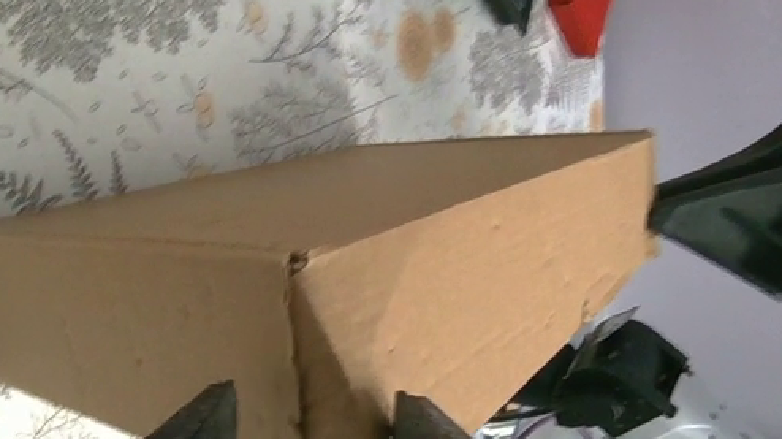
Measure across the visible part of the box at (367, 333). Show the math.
Actual size: about 22.8 cm
Endpoints: (42, 397), (621, 284)
Size in pixels = sqrt((621 - 42)^2 + (397 - 284)^2) = 590 px
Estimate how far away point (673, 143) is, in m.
0.750
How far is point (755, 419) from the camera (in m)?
0.820
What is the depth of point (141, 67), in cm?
31.1
